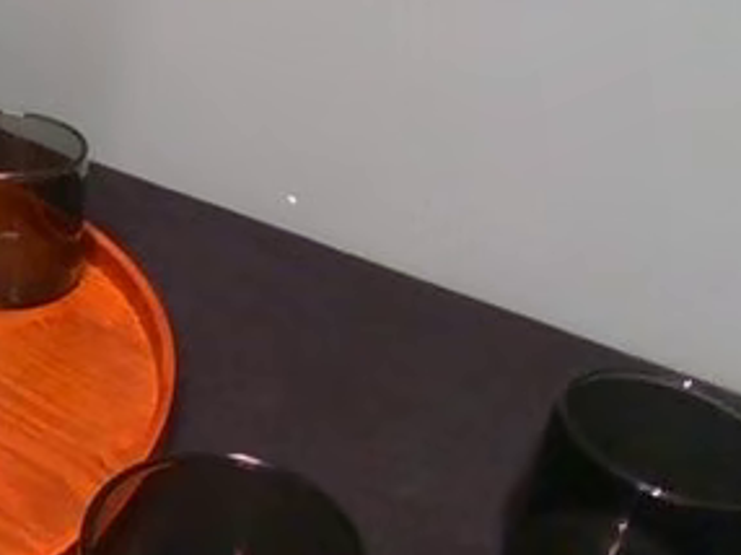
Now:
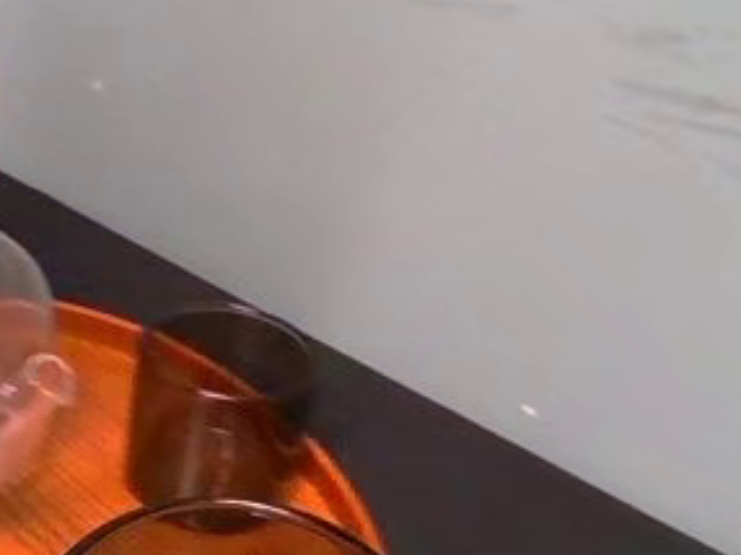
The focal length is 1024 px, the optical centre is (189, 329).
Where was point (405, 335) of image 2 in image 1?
[180, 149]
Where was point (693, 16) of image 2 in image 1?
out of view
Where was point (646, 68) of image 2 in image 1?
out of view
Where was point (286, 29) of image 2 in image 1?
out of view
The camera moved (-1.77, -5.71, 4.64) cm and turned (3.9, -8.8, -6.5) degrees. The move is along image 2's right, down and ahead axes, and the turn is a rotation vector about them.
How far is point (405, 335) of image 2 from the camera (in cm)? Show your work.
In image 1: (180, 149)
Lens distortion: small
Corrected for the turn = (180, 149) rotated by (-3.9, 8.8, 6.5) degrees = (354, 227)
Shift in y = 227 - 335 = -108 px
Pixels from centre = 227 - 329 = -102 px
Depth = (focal length * move down - pixels from centre * move ahead) / shift = (1024 * (-5.71) - (-102) * 4.64) / (-108) = (-5847.04 - (-473.28)) / (-108) = -5373.76 / (-108) = 49.8 cm
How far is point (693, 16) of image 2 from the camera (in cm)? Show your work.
In image 1: out of view, so can't triangulate
Depth ≈ 37.7 cm
